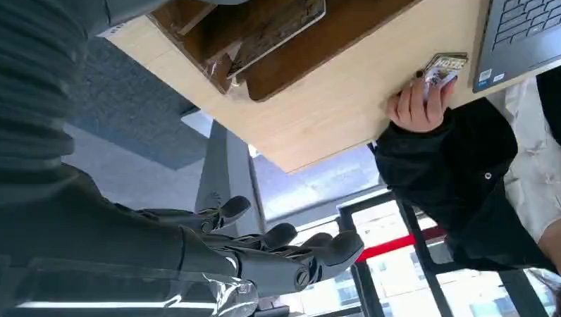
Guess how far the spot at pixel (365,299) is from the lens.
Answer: 3242 mm
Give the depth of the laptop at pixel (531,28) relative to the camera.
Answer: 401 mm
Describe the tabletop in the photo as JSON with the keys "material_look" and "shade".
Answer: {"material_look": "wood", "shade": "light"}
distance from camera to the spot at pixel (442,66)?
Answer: 448 mm
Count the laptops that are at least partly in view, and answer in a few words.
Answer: One laptop
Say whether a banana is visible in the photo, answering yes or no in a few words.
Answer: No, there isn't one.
